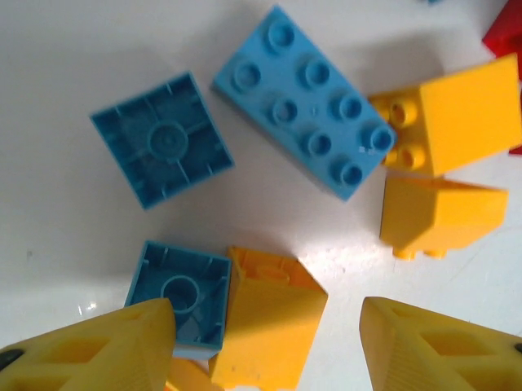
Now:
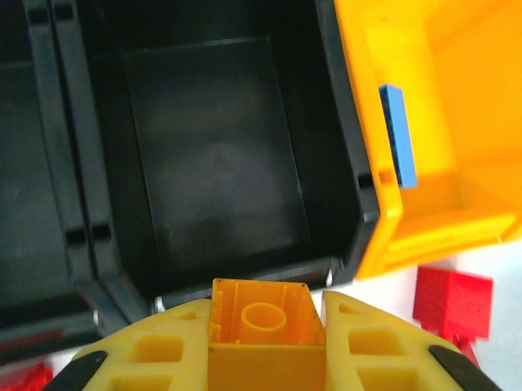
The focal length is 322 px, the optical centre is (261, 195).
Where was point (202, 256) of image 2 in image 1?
out of view
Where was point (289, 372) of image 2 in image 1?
moved
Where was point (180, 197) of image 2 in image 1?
out of view
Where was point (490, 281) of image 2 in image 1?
out of view
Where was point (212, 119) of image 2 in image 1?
out of view
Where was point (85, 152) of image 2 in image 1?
out of view
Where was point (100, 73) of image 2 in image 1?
out of view
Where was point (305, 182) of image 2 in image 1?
out of view
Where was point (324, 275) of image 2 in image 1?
out of view
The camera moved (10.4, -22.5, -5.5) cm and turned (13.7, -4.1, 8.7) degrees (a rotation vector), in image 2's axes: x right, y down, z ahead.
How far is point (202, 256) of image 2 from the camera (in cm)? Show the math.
In image 1: out of view, so can't triangulate
Depth ≈ 20.2 cm
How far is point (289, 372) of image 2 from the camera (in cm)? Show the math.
In image 1: it moved, so can't triangulate
Depth ≈ 6.6 cm
